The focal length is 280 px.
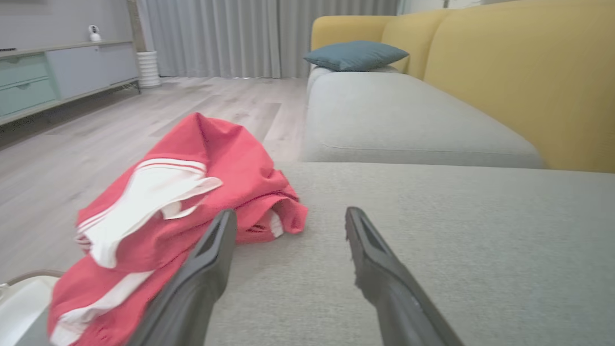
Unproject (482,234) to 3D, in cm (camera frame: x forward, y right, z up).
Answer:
(30.4, 18.8, -6.7)

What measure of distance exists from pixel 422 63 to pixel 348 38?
1.289 metres

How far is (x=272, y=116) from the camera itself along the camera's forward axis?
212.2 cm

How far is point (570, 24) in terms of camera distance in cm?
68.9

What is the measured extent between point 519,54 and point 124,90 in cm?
336.9

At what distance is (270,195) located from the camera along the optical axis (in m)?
0.283

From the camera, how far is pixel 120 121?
193.5 centimetres

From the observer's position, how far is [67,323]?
17.4 cm

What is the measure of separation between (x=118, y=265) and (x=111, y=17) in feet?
11.526

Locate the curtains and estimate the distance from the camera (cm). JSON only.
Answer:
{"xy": [266, 28], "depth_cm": 349.6}

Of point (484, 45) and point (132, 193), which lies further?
point (484, 45)

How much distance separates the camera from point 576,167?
0.642 metres

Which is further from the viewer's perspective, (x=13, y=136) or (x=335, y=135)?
(x=13, y=136)

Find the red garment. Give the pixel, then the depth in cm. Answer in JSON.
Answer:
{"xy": [243, 158], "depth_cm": 31.4}

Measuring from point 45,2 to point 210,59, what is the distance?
1.844m

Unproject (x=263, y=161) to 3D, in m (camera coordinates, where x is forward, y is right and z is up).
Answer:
(0.304, -0.048, 0.012)

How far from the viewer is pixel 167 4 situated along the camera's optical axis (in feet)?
11.136

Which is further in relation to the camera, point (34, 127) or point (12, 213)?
point (34, 127)

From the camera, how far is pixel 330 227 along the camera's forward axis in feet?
1.032
